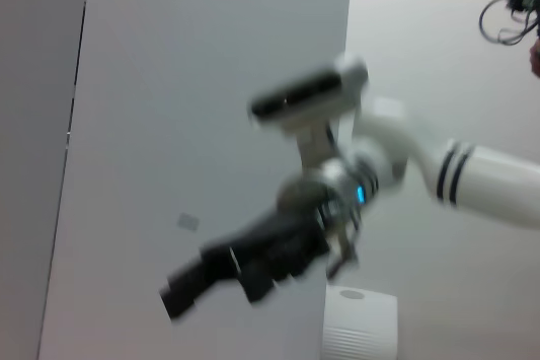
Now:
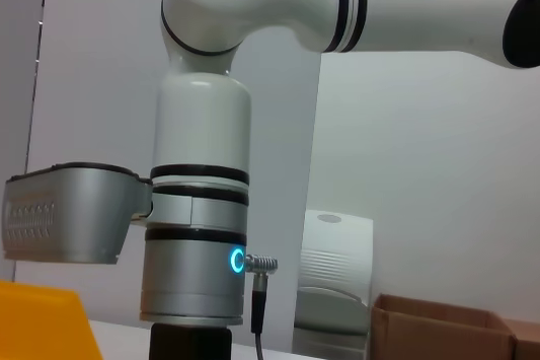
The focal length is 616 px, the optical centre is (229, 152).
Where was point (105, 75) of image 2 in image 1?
[131, 163]
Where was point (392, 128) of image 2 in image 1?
[413, 202]
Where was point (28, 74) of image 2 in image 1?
[58, 163]
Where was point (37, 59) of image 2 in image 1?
[67, 148]
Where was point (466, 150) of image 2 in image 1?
[489, 225]
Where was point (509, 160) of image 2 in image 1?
[533, 236]
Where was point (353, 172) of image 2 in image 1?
[374, 247]
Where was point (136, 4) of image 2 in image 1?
[161, 96]
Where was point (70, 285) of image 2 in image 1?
out of view
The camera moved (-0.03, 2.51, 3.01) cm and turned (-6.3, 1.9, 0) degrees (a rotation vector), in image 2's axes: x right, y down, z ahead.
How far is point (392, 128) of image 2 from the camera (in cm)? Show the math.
In image 1: (413, 202)
Lens distortion: small
With the camera's turn undone = (413, 202) rotated by (6.3, -1.9, 0) degrees = (390, 134)
Disparity in y = 134 - 128 = 6 px, too small to triangulate
Estimated depth ≈ 277.5 cm
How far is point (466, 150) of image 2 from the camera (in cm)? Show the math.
In image 1: (489, 225)
Lens distortion: small
With the camera's turn undone = (489, 225) rotated by (6.3, -1.9, 0) degrees = (464, 156)
Disparity in y = 156 - 150 = 6 px, too small to triangulate
Estimated depth ≈ 273.4 cm
